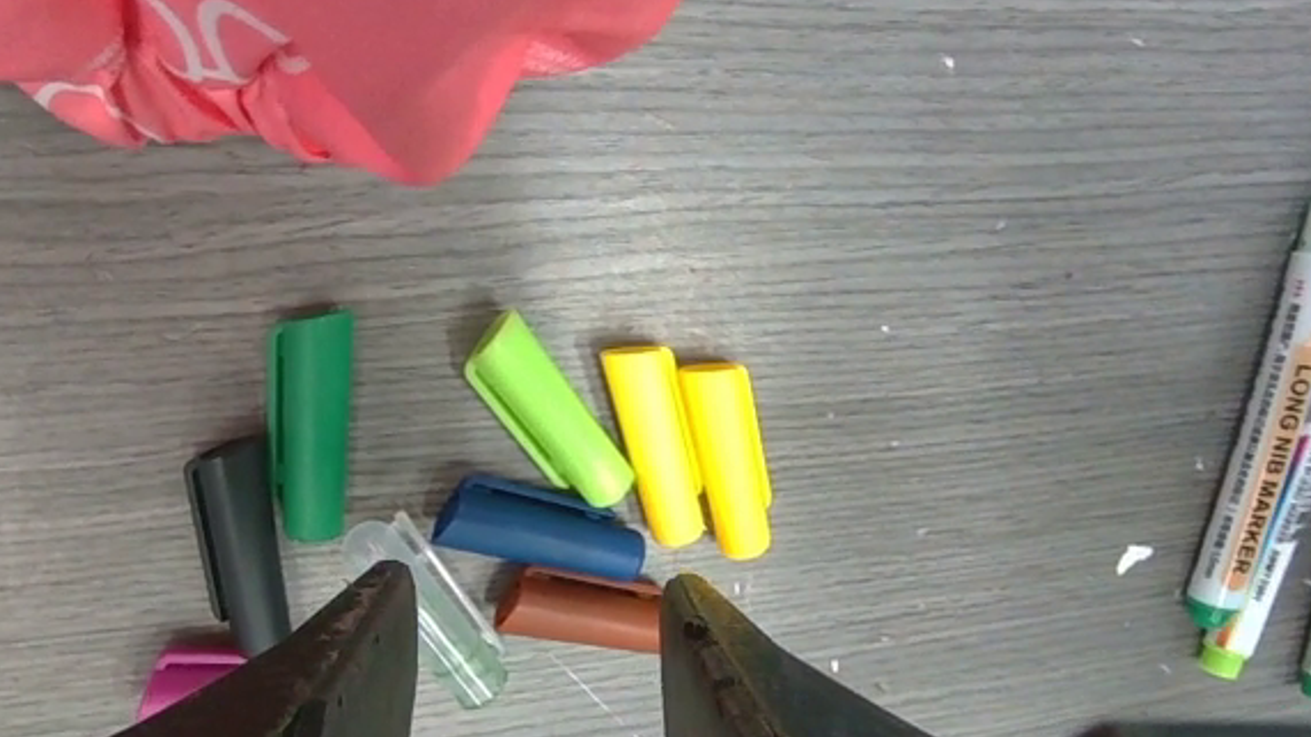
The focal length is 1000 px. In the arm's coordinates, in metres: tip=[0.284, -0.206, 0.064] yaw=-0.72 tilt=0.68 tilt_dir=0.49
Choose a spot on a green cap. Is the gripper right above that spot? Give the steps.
Green cap: pixel (311, 345)
Where the gripper would land: (479, 517)
Offset right in the picture ~ -0.029 m
Offset up in the picture ~ 0.033 m
Picture right, in the arm's axes = (cos(yaw), sin(yaw)) = (cos(-0.72), sin(-0.72)) = (0.752, -0.659)
Picture up, in the arm's axes = (-sin(yaw), cos(yaw)) = (0.659, 0.752)
Move = offset right * picture right + offset up * picture up = -0.029 * (0.752, -0.659) + 0.033 * (0.659, 0.752) = (0.000, 0.044) m
Goal = tip + move = (0.284, -0.206) + (0.000, 0.044) = (0.284, -0.162) m
Length of the move = sqrt(0.000**2 + 0.044**2) = 0.044 m
Lined up (within 0.02 m)? 0.044 >= 0.02, so no
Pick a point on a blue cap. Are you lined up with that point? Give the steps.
Blue cap: pixel (513, 522)
Where the gripper would land: (479, 517)
Offset right in the picture ~ 0.006 m
Offset up in the picture ~ -0.001 m
Picture right, in the arm's axes = (cos(yaw), sin(yaw)) = (cos(-0.72), sin(-0.72)) = (0.752, -0.659)
Picture up, in the arm's axes = (-sin(yaw), cos(yaw)) = (0.659, 0.752)
Move = offset right * picture right + offset up * picture up = 0.006 * (0.752, -0.659) + (-0.001) * (0.659, 0.752) = (0.004, -0.005) m
Goal = tip + move = (0.284, -0.206) + (0.004, -0.005) = (0.288, -0.211) m
Length of the move = sqrt(0.004**2 + (-0.005)**2) = 0.006 m
Lined up (within 0.02 m)? 0.006 < 0.02, so yes
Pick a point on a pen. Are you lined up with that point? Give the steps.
Pen: pixel (1236, 533)
Where the gripper would land: (479, 517)
Offset right in the picture ~ 0.189 m
Offset up in the picture ~ -0.019 m
Picture right, in the arm's axes = (cos(yaw), sin(yaw)) = (cos(-0.72), sin(-0.72)) = (0.752, -0.659)
Picture up, in the arm's axes = (-sin(yaw), cos(yaw)) = (0.659, 0.752)
Move = offset right * picture right + offset up * picture up = 0.189 * (0.752, -0.659) + (-0.019) * (0.659, 0.752) = (0.130, -0.139) m
Goal = tip + move = (0.284, -0.206) + (0.130, -0.139) = (0.414, -0.345) m
Length of the move = sqrt(0.130**2 + (-0.139)**2) = 0.190 m
Lined up (within 0.02 m)? 0.190 >= 0.02, so no
